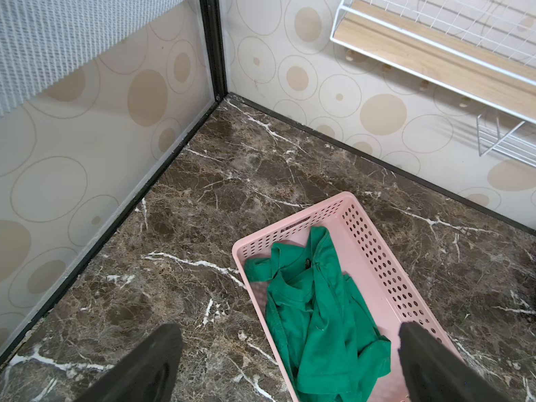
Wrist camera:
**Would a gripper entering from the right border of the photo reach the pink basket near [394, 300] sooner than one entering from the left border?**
yes

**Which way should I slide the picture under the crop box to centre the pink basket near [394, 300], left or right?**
left

